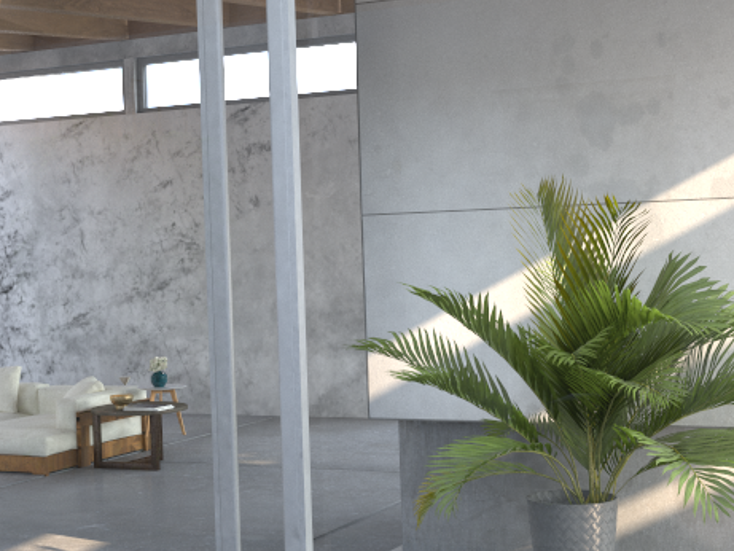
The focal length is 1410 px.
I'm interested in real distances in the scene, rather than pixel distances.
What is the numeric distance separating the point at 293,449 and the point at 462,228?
0.89 metres

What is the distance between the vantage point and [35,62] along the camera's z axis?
489cm

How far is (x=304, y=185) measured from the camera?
15.0ft

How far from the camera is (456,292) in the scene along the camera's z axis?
14.4 ft

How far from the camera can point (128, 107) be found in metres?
4.74

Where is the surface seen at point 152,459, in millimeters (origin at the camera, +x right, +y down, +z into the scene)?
(-729, 624, 4744)

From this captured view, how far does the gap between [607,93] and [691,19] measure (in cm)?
31

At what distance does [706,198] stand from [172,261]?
5.68 feet

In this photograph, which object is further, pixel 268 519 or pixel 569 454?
pixel 268 519

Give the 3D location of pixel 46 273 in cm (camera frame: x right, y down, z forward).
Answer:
(-112, -1, 490)

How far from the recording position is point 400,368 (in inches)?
176

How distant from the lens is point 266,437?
4.56m

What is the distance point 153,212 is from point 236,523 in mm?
1070

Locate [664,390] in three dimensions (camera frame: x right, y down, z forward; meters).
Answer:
(0.86, 0.33, 4.13)

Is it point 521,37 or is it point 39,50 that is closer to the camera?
point 521,37

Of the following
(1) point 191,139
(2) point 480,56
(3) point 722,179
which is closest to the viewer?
(3) point 722,179

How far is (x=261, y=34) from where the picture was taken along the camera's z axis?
4527 millimetres

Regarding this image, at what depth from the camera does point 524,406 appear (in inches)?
169

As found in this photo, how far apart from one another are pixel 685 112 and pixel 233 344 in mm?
1593

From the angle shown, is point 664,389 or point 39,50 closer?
point 664,389

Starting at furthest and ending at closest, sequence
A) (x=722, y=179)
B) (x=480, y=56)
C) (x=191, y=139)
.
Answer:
(x=191, y=139) > (x=480, y=56) > (x=722, y=179)

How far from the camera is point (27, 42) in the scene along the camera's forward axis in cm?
490

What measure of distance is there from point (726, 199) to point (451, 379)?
3.23 feet
